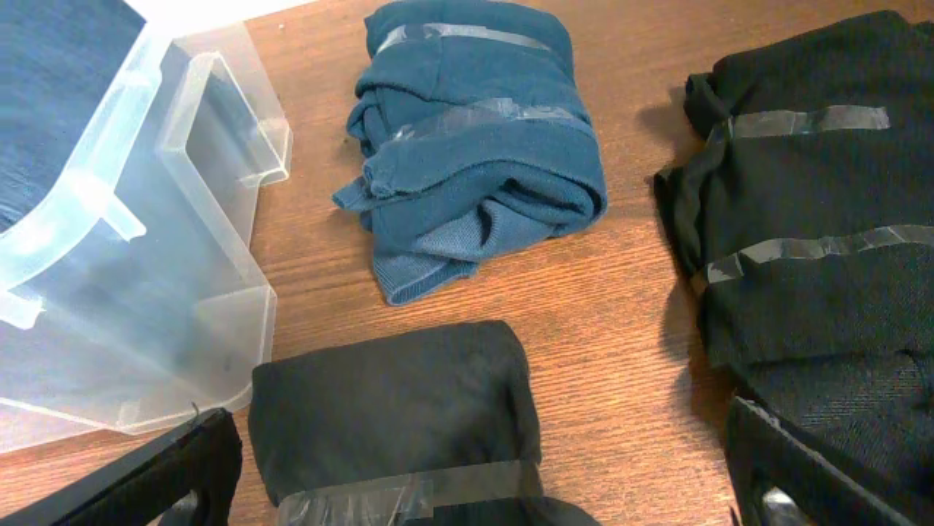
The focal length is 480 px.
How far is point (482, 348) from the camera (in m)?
0.198
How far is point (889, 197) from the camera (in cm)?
19.4
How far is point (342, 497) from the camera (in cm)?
16.6
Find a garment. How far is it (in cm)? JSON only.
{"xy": [482, 183], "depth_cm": 22.3}
